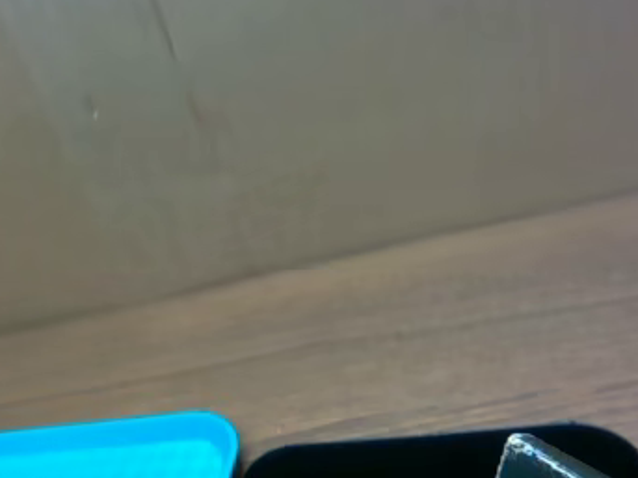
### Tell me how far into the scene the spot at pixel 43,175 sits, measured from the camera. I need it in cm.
62.3 cm

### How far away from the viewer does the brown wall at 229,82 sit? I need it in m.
0.579 m

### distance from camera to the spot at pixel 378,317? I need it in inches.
20.7 in

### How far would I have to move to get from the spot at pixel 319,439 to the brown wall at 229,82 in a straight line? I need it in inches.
13.5 in

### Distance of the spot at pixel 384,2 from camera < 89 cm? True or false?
true

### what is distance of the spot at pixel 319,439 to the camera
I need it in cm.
40.4 cm

